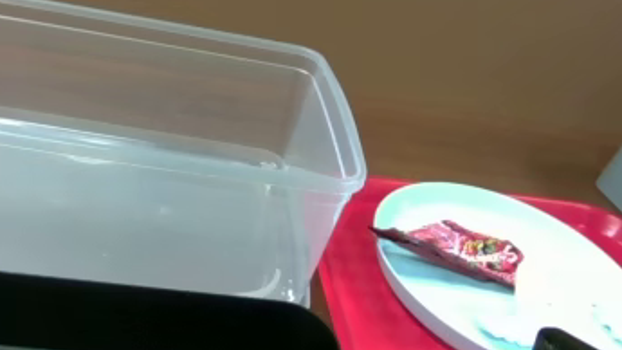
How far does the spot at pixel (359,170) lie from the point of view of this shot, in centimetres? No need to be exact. About 29 centimetres.
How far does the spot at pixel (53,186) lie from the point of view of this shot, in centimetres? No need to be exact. About 27 centimetres.
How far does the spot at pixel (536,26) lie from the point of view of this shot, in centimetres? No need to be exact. About 65 centimetres.
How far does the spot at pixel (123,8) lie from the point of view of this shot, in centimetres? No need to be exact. About 55 centimetres.
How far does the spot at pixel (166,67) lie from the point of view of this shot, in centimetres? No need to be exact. About 42 centimetres.
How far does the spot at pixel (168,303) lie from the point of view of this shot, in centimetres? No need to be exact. About 28 centimetres.
